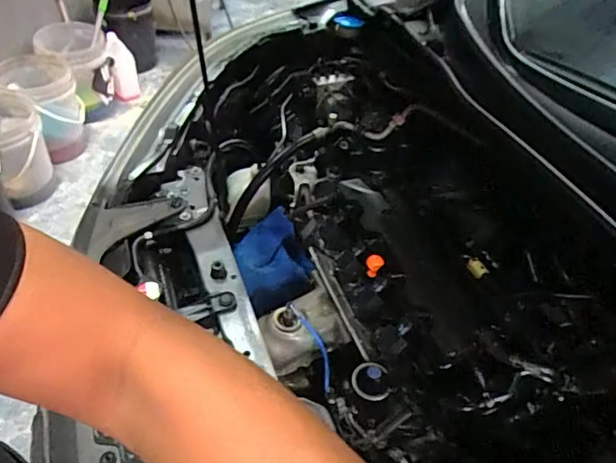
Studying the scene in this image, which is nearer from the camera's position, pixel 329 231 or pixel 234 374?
pixel 234 374

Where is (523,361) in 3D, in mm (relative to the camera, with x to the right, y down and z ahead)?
(311, 187, 734)

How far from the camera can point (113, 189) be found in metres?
0.923

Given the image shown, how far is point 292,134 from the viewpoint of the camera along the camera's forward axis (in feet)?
4.303

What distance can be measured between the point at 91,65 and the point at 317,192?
5.538ft

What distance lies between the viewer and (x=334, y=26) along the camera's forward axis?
3.944 feet

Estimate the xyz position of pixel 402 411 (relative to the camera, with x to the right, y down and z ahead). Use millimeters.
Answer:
(143, 271, 769)

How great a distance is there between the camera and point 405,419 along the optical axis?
769mm

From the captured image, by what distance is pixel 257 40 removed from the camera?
1124 mm

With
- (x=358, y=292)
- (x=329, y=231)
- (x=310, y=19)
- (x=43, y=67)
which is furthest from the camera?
(x=43, y=67)

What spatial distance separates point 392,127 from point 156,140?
496 millimetres

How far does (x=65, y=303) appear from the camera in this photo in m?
0.256

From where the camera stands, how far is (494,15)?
1098mm

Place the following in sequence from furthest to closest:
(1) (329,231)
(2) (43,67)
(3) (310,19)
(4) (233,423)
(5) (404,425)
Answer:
1. (2) (43,67)
2. (3) (310,19)
3. (1) (329,231)
4. (5) (404,425)
5. (4) (233,423)

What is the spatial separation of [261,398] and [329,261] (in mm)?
766

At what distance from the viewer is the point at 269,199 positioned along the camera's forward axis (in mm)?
1196

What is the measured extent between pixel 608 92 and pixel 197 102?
0.725 metres

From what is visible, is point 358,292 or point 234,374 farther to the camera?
point 358,292

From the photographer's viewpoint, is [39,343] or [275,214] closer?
[39,343]

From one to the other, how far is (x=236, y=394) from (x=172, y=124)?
797 mm

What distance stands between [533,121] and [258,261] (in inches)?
22.69

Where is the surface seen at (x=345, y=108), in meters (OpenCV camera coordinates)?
(0.087, -0.281, 1.161)

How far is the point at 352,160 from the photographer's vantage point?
119.5 centimetres
